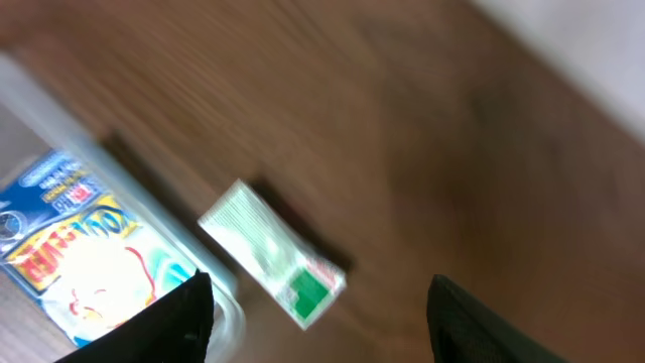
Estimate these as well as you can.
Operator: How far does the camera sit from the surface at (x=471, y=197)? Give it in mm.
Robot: It's roughly 311mm from the lens.
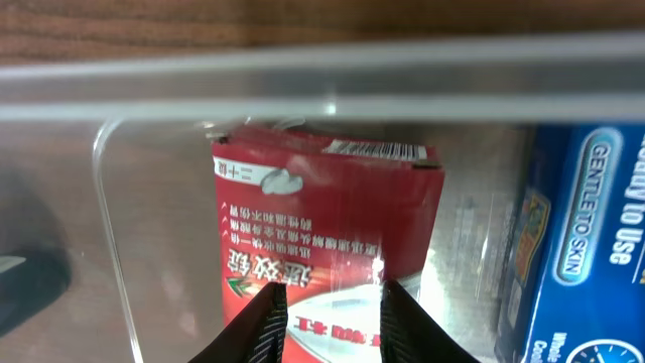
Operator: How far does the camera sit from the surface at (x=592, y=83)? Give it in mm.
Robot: It's roughly 104mm from the lens.
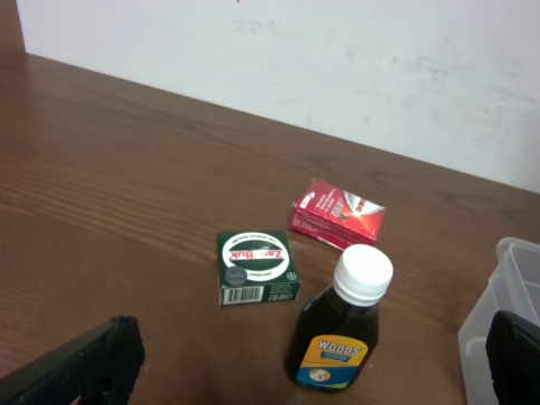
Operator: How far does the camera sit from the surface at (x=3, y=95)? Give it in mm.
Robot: It's roughly 520mm from the lens.
